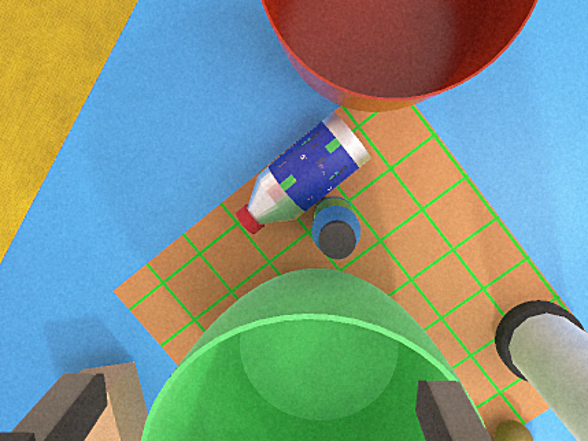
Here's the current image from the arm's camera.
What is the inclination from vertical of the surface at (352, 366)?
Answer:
around 90 deg
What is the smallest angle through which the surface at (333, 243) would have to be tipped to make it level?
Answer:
around 0 deg
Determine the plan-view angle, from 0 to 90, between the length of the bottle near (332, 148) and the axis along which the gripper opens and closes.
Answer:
around 41 deg
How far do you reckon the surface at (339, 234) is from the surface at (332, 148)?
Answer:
around 96 millimetres
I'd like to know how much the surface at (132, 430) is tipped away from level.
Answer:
around 90 deg
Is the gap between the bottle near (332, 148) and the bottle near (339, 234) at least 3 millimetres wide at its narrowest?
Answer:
yes
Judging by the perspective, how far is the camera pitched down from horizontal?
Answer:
around 79 deg
